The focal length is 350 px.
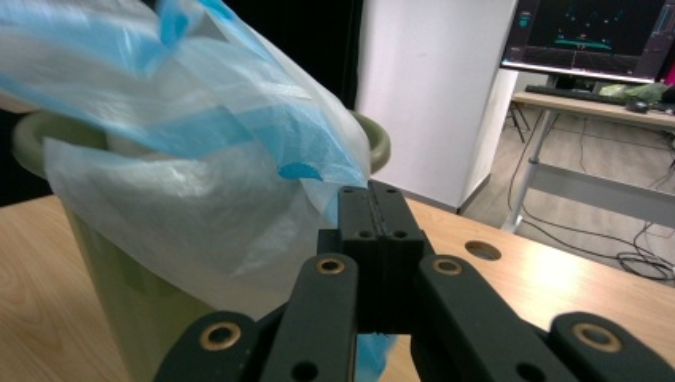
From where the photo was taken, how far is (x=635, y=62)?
4.673 ft

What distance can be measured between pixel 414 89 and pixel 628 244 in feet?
4.596

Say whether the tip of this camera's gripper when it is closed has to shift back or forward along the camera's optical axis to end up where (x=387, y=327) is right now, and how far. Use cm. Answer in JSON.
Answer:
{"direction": "back", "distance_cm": 3.0}

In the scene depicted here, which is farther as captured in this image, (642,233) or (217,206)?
(642,233)

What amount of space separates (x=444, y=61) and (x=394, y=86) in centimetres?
28.8

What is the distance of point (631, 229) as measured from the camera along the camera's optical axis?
1972 millimetres

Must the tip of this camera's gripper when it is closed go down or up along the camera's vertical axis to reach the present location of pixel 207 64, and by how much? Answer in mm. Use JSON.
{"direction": "up", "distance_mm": 56}

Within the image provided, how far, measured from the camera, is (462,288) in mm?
63

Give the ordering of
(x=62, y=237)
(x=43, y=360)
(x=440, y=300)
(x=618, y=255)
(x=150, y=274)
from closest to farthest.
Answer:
1. (x=440, y=300)
2. (x=150, y=274)
3. (x=43, y=360)
4. (x=62, y=237)
5. (x=618, y=255)

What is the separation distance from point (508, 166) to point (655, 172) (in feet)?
4.497

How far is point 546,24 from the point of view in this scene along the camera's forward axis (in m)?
1.509

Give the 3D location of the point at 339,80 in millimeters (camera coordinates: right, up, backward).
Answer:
(15, 496, -1560)

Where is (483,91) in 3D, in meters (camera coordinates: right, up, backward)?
(0.712, 0.481, -1.678)

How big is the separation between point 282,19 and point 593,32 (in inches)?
52.48

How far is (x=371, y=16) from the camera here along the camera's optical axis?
1779mm

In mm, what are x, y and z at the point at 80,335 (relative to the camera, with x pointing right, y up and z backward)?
(-220, -124, -295)

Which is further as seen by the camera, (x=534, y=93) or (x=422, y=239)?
(x=534, y=93)

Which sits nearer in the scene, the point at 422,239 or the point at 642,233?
the point at 422,239

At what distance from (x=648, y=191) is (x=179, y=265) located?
1.962 m

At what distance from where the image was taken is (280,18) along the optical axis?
1.543 metres

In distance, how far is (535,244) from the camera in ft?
1.709

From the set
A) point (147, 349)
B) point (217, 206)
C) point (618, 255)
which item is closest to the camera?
point (217, 206)

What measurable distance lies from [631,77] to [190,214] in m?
1.912

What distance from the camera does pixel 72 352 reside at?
279 mm

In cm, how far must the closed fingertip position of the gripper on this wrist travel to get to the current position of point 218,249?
5.5

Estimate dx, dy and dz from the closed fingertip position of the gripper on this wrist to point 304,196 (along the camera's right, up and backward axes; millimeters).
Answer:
(-21, 4, -15)

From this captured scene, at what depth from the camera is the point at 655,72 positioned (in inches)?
55.48
